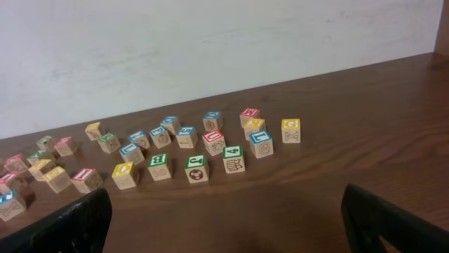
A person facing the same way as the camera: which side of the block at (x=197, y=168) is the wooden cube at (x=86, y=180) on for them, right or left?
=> left
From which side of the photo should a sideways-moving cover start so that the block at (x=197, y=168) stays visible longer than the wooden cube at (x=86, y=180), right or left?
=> left
